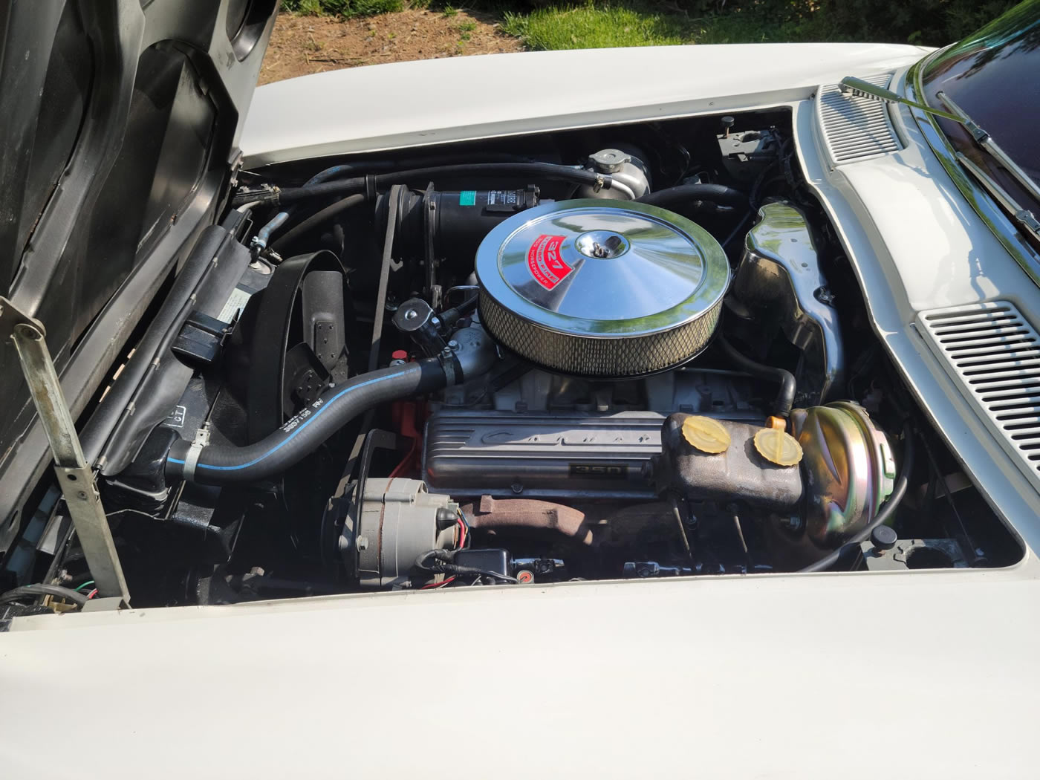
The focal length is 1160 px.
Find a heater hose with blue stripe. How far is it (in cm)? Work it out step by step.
Location: (304, 426)
Opposite edges: (168, 476), (442, 366)
Size in pixels = √((442 - 168)² + (476 - 366)²) = 295 px
Physical size ≈ 42.6 cm
Distance from the camera = focal length × physical size / size in pixels = 1160 × 42.6 / 295 = 167.5 cm
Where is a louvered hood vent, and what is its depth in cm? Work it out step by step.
Location: (856, 124)
Opposite edges: (824, 86), (881, 154)
Size in pixels = √((881 - 824)² + (154 - 86)²) = 89 px
Physical size ≈ 15.0 cm
Distance from the camera = focal length × physical size / size in pixels = 1160 × 15.0 / 89 = 195.5 cm
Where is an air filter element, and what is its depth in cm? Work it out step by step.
Location: (601, 287)
Opposite edges: (478, 281), (724, 293)
Size in pixels = √((724 - 478)² + (293 - 281)²) = 246 px
Physical size ≈ 36.2 cm
Distance from the camera = focal length × physical size / size in pixels = 1160 × 36.2 / 246 = 170.7 cm
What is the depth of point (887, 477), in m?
1.57
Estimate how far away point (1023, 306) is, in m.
1.60
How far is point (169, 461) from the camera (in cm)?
162.5
